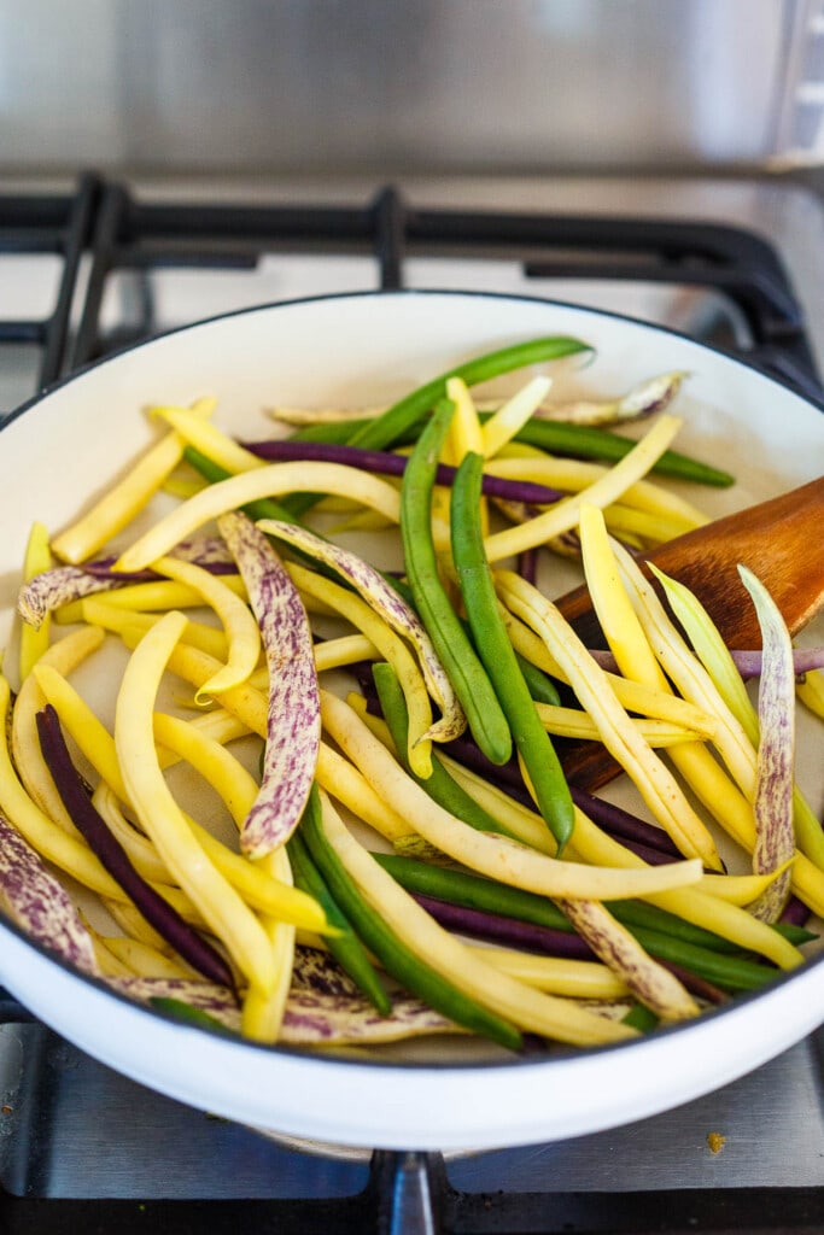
Q: The yellow wax bean near x=480, y=842 — how wide is it in reality? Reply in plain English.
A: About 0.9 centimetres.
Q: The purple speckled bean near x=773, y=751 — how wide is it in reality? Reply in plain English.
A: About 1.0 centimetres.
Q: The mottled purple pod near x=284, y=689 — how wide is it in reality? Reply in plain English.
A: About 1.3 centimetres.
Q: The green string bean near x=506, y=653 — how wide is it in reality? Reply in plain English.
A: About 0.9 centimetres.
Q: Along the viewing direction, how far away is the purple bean near x=398, y=468? Reply in plain English.
A: It's roughly 60.6 centimetres from the lens.
Q: What's the depth of the green string bean near x=506, y=653 in this frame? Reply in plain English.
A: Somewhere near 52.8 centimetres.
Q: Which has the larger depth value, the mottled purple pod near x=284, y=689 or the green bean near x=548, y=442? Reply in plain English.
A: The farther one is the green bean.
